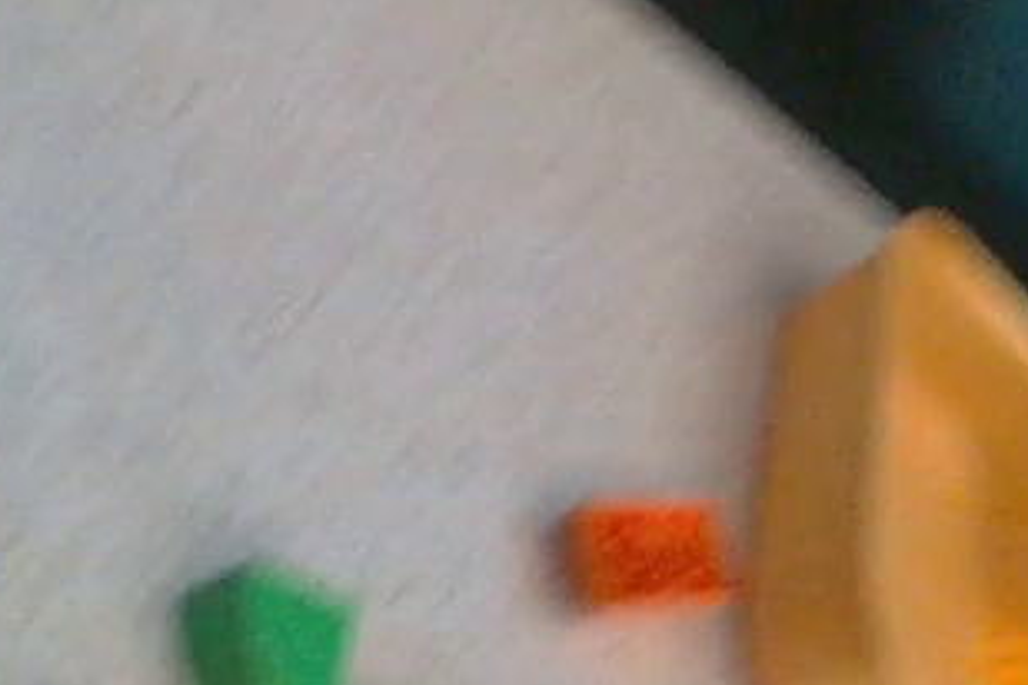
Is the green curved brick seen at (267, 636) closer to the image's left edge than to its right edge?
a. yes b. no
a
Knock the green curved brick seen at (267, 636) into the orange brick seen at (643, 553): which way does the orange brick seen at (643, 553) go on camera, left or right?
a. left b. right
b
